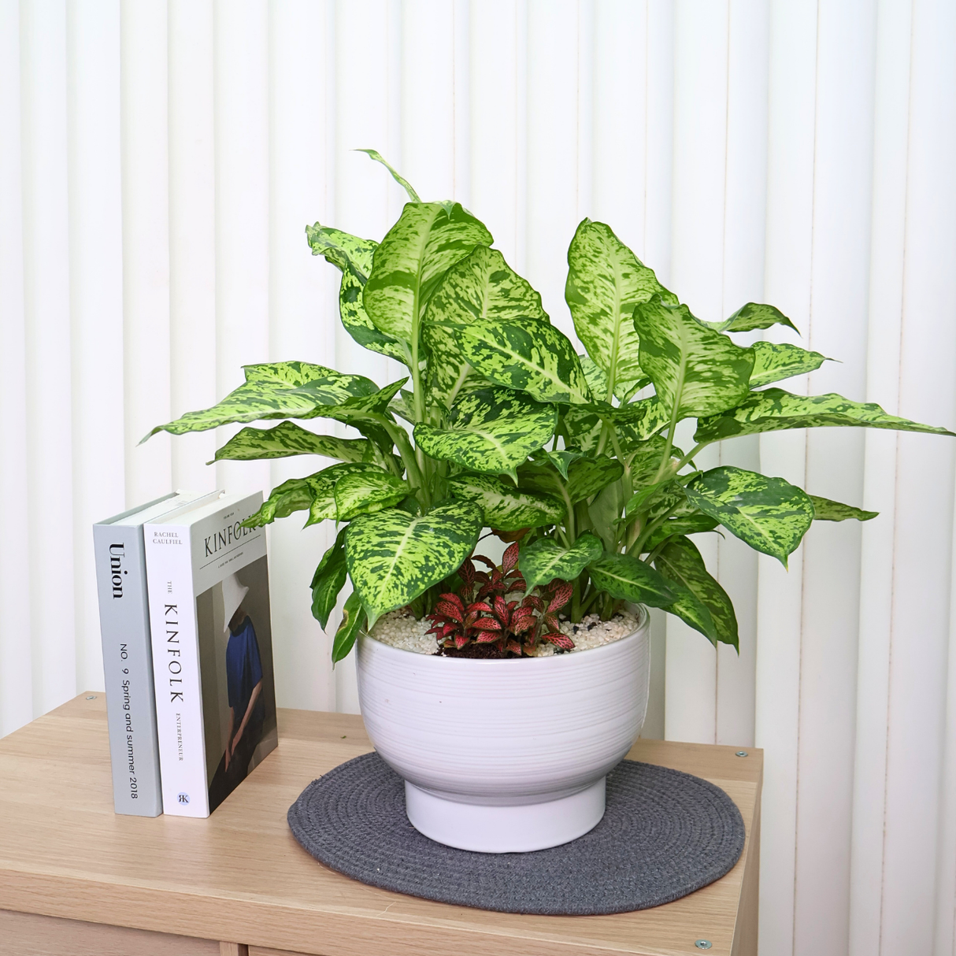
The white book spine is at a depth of 117.9 centimetres.
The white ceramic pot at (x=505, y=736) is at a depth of 104.7 centimetres.
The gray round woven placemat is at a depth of 106.6 centimetres.
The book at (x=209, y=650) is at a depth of 119.4 centimetres.
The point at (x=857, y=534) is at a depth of 129.4 centimetres.
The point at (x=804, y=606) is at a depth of 131.5 centimetres.
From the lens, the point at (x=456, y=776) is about 106.4 centimetres away.
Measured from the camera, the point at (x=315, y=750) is 132.1 centimetres away.
